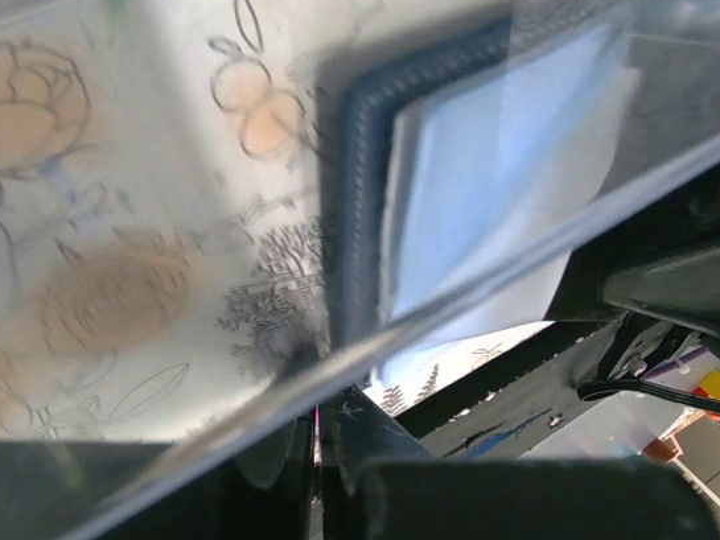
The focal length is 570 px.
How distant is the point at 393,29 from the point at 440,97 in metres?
0.017

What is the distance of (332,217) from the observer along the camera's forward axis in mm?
121

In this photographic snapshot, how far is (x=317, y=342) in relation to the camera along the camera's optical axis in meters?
0.149

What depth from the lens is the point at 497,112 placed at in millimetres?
122

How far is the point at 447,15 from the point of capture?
104 mm

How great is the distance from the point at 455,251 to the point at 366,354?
0.037 meters

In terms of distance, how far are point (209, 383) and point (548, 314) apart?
101mm

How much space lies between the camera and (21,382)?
0.101m

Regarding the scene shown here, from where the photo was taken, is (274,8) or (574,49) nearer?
(274,8)

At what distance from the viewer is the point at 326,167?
0.363 feet

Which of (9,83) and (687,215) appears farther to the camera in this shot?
(687,215)

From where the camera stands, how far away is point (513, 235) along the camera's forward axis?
149 millimetres

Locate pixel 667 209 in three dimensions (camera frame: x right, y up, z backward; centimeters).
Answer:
(8.3, 1.6, -15.8)

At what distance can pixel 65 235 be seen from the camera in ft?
0.285

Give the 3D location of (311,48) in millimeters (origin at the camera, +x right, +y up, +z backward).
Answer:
(-8, 36, -92)

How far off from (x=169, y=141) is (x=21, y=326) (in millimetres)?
41

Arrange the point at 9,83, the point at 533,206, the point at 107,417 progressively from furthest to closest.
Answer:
the point at 533,206, the point at 107,417, the point at 9,83
